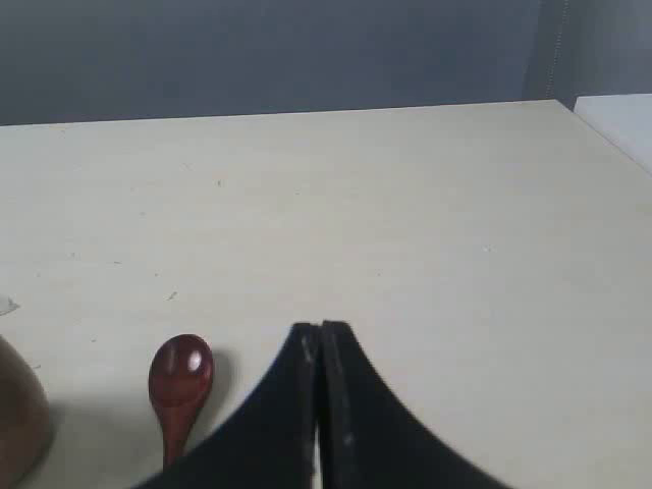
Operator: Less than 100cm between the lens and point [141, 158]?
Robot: yes
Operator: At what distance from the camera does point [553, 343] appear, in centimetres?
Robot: 33.7cm
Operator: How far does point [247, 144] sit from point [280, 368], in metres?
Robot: 0.520m
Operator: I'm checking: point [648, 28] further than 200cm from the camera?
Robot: no
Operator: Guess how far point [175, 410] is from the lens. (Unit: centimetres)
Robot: 28.8cm
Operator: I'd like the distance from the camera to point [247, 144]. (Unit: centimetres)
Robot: 59.2cm
